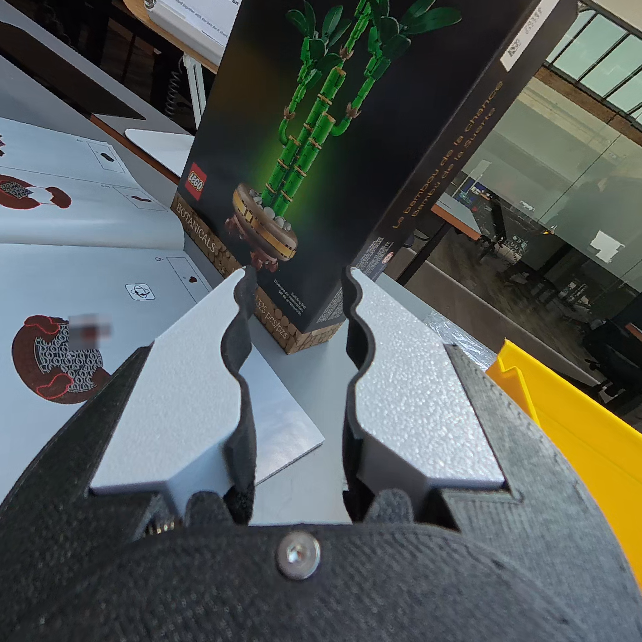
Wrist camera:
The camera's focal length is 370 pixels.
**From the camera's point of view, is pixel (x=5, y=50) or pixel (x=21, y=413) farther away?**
pixel (x=5, y=50)

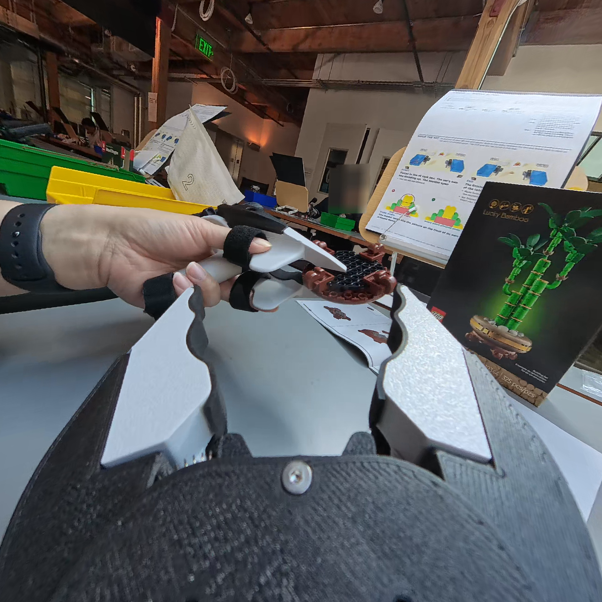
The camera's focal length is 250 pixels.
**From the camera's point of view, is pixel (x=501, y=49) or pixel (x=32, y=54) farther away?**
pixel (x=32, y=54)

